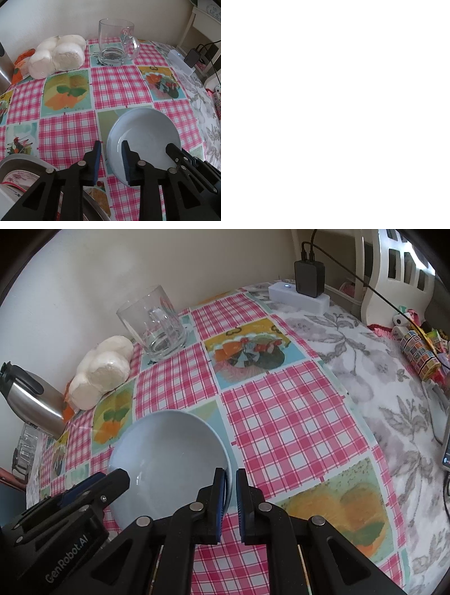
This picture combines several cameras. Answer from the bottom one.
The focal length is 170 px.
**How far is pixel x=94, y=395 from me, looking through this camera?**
0.254 metres

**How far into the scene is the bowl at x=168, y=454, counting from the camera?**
0.147 metres

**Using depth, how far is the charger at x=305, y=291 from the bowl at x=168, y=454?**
0.319 metres

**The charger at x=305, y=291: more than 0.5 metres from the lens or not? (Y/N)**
N

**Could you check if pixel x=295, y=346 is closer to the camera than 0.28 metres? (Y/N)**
Y

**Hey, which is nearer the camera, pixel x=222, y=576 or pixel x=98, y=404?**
Pixel x=222, y=576

